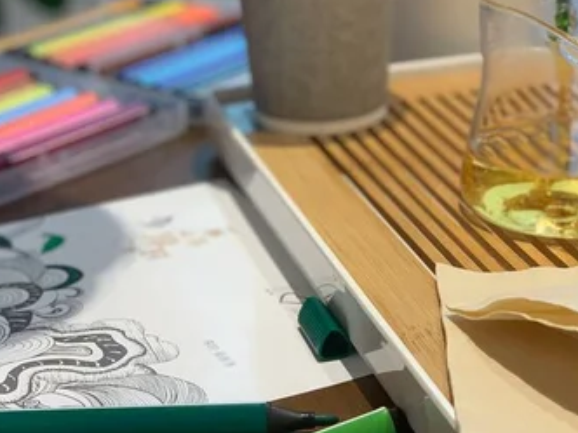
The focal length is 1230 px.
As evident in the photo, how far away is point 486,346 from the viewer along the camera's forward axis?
0.46 meters

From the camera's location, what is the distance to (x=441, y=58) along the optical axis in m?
0.79

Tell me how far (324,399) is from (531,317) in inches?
4.0

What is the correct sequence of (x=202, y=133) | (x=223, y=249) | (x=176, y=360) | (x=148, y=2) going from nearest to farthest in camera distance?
1. (x=176, y=360)
2. (x=223, y=249)
3. (x=202, y=133)
4. (x=148, y=2)

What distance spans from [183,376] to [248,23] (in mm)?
263

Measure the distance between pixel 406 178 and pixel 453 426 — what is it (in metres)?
0.23

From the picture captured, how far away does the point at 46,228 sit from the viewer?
68cm

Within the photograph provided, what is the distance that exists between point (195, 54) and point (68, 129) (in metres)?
0.16

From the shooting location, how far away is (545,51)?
0.63 m

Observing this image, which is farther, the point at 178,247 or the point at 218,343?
the point at 178,247

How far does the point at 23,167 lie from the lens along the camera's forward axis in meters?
0.73

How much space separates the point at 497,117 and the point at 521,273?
15cm

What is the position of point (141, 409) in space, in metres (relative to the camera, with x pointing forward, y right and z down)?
(0.48, -0.06, 0.08)

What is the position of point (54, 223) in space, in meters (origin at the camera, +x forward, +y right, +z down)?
(0.69, -0.13, 0.00)

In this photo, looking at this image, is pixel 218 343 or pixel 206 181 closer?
pixel 218 343

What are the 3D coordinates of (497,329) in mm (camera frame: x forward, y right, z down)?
(470, 80, 43)

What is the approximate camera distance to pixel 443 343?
48cm

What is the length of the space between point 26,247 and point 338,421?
9.6 inches

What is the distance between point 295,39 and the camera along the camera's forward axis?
0.69 m

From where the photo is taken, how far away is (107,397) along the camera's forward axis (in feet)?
1.66

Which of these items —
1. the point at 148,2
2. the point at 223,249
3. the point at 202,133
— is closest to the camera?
the point at 223,249

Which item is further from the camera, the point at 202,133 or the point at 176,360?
the point at 202,133

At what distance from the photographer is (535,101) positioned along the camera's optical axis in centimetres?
66
